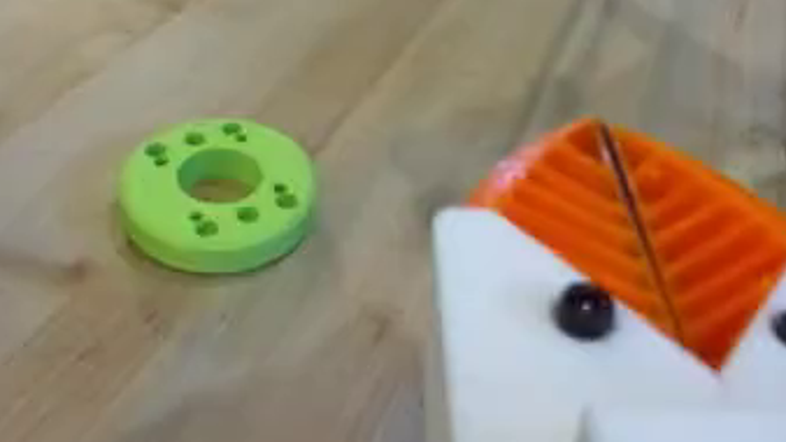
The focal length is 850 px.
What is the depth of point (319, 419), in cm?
31.7
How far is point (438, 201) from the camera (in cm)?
42.2
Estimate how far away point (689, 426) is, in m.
0.08
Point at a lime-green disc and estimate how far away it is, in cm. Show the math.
Location: (215, 177)
Opposite edges: (119, 196), (312, 196)
Span in the image = 312 - 119 = 193 px
Physical span ≈ 8.4 cm
Depth = focal length × physical span / span in the image = 850 × 8.4 / 193 = 37.0 cm
